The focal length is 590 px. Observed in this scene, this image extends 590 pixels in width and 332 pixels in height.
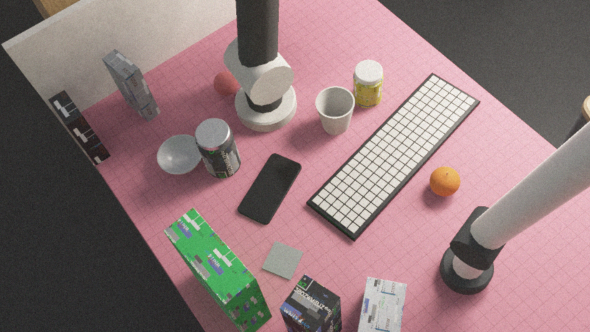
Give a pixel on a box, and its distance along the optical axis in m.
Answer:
(219, 272), 0.923 m

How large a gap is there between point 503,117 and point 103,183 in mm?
1354

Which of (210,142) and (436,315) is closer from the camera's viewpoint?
(436,315)

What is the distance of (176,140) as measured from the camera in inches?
51.22

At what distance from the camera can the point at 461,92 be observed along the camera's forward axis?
1.308 meters

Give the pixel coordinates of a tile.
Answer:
(282, 260)

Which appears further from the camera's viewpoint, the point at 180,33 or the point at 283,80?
the point at 180,33

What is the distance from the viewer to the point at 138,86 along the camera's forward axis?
1261mm

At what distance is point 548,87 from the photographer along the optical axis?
2.070m

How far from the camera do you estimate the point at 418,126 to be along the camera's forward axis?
4.190 feet

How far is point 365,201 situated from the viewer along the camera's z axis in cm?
119.5

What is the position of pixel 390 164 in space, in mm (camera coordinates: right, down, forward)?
(200, -2, 1232)

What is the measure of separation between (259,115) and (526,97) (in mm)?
1174

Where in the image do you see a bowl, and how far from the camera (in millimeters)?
[179,154], 1304 millimeters

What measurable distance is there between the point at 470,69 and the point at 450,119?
0.944 meters

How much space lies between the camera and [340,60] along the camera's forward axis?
140.3 cm

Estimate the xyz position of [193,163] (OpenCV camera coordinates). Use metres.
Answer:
(-0.224, -0.006, 1.289)

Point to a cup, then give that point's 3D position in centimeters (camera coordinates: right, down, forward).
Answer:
(335,107), at (8.9, -13.0, 130.8)

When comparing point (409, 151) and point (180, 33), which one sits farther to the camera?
point (180, 33)

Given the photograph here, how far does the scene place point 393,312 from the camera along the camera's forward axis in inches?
40.38

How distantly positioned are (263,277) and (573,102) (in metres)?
1.418
